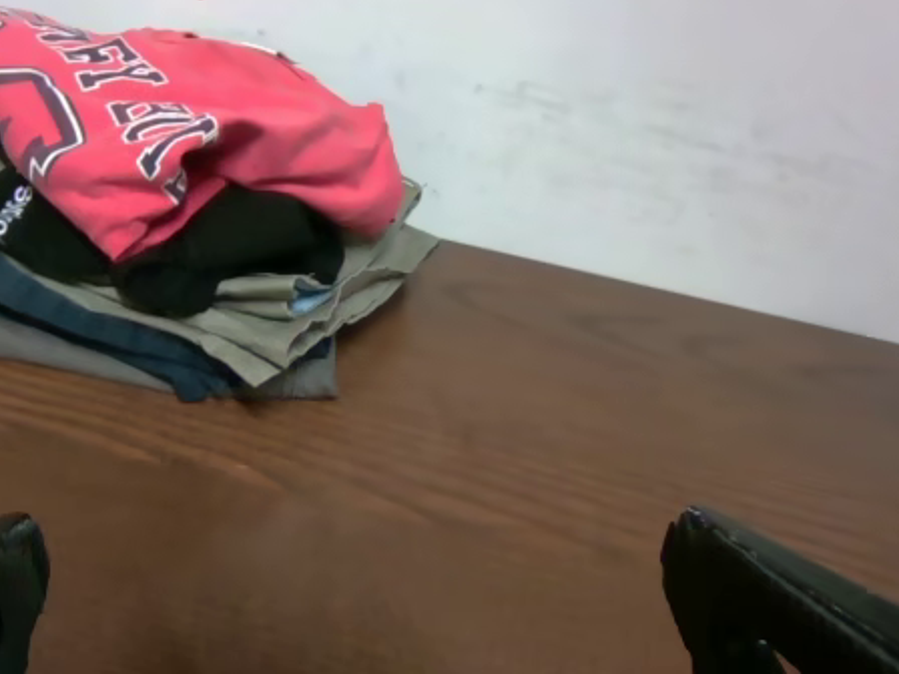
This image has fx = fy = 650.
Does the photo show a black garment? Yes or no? yes
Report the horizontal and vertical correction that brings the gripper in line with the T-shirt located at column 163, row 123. left 9.4 cm and up 1.7 cm
